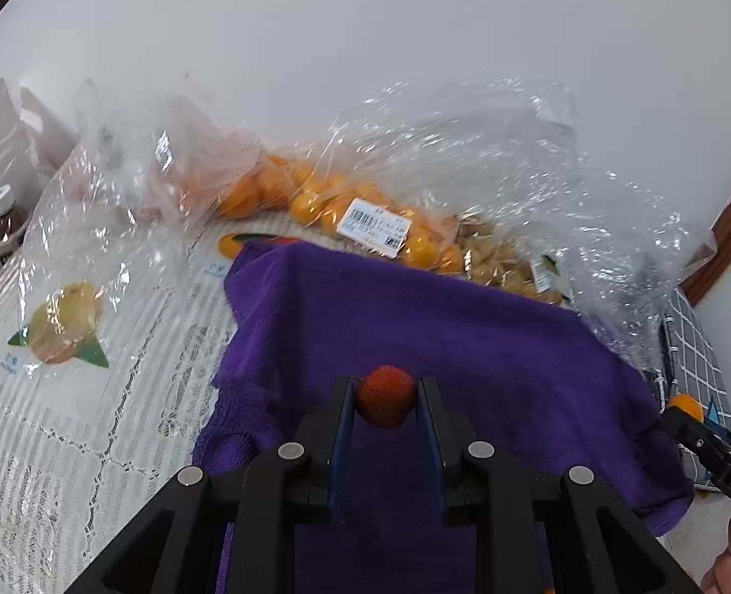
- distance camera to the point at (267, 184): 29.3 cm
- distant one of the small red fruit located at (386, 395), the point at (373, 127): The point at (373, 127)
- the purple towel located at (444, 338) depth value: 24.2 cm
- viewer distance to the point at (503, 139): 30.4 cm
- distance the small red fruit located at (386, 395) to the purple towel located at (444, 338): 13.9 cm
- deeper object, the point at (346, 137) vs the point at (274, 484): The point at (346, 137)
